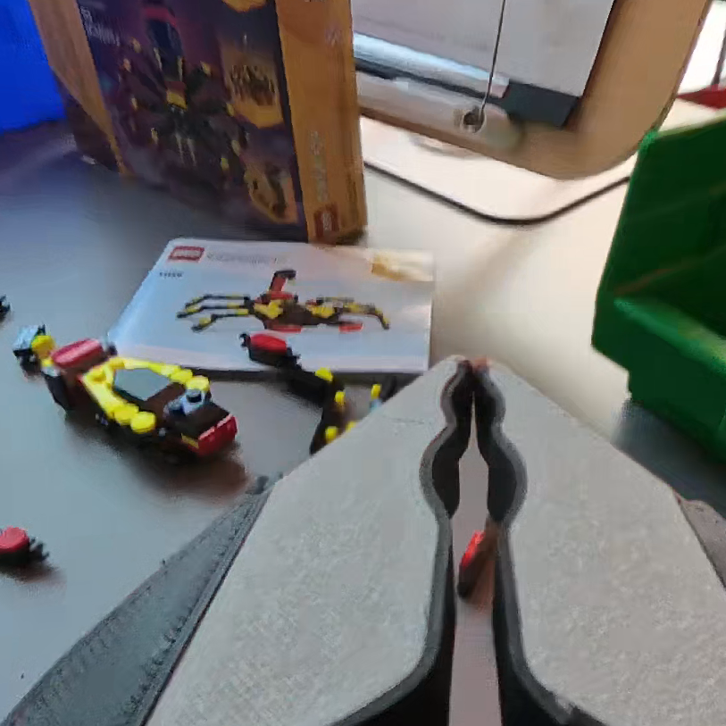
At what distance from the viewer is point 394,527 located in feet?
0.294

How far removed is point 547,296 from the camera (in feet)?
1.138

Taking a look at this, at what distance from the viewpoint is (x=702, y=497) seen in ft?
0.766

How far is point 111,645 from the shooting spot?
0.077 meters
